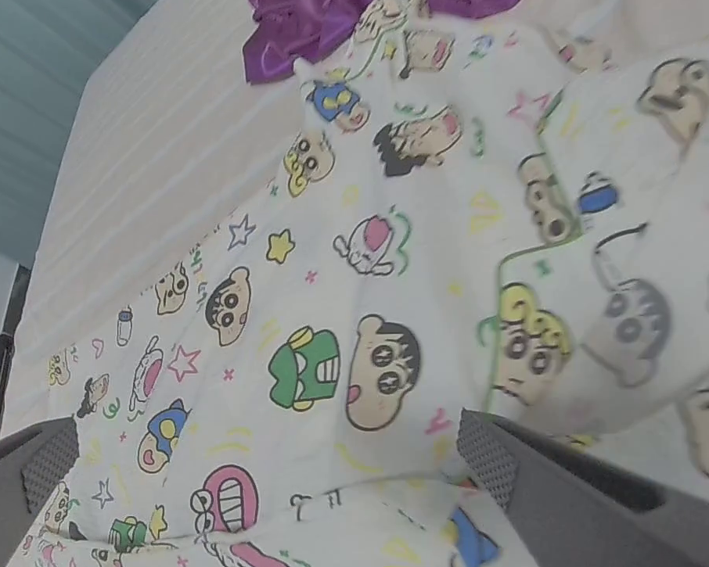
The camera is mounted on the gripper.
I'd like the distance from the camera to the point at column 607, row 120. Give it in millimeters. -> Its depth is about 164 millimeters.
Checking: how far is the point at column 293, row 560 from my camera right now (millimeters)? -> Somewhere near 173 millimeters.
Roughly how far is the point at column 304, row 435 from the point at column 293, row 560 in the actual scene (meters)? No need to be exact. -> About 0.06 meters apart.
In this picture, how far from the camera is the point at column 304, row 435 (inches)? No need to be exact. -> Somewhere near 8 inches.
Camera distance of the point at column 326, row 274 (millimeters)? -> Estimated at 246 millimeters.
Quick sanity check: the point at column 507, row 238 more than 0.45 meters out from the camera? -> nope
